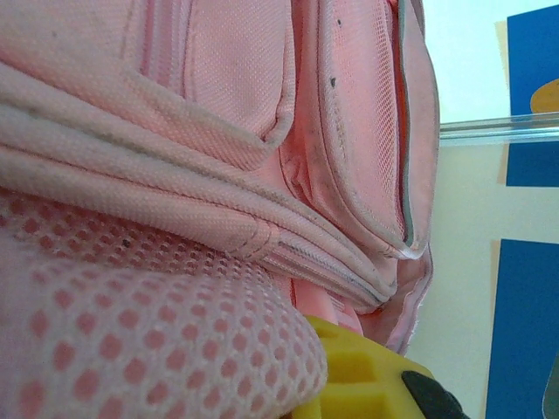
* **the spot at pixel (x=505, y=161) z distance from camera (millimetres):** 704
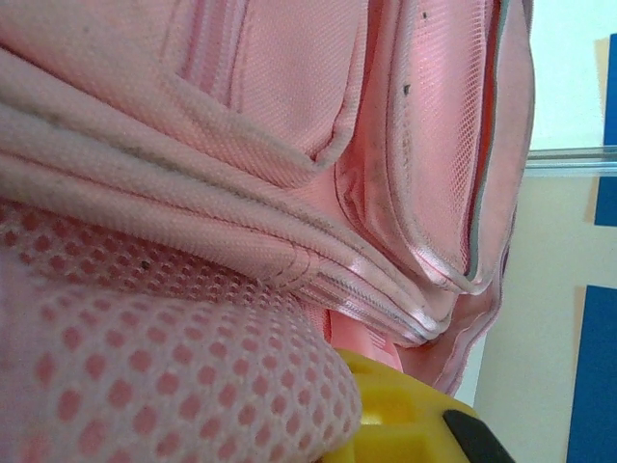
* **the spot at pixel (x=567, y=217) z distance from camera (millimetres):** 694
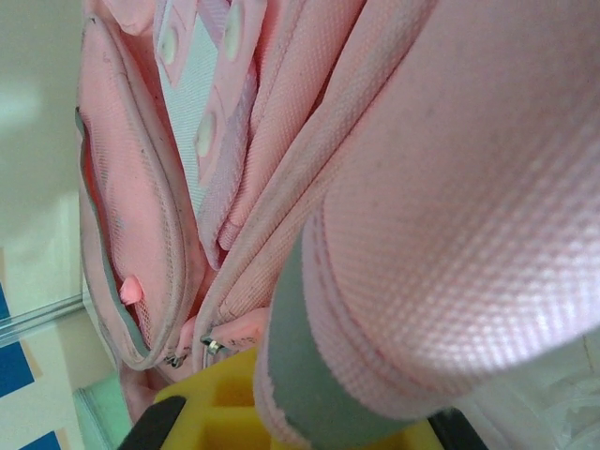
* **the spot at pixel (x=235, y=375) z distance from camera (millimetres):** 73
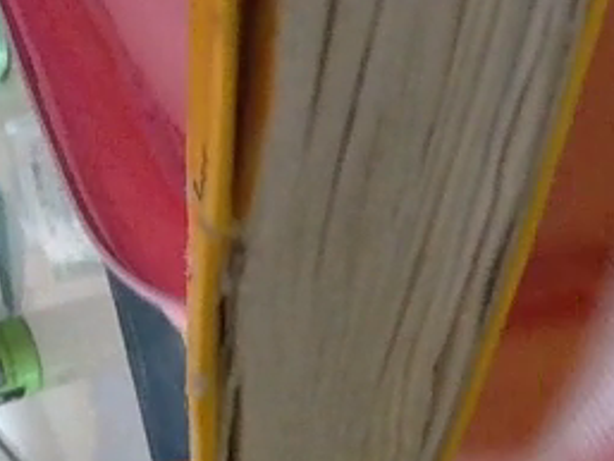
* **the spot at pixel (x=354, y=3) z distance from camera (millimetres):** 48
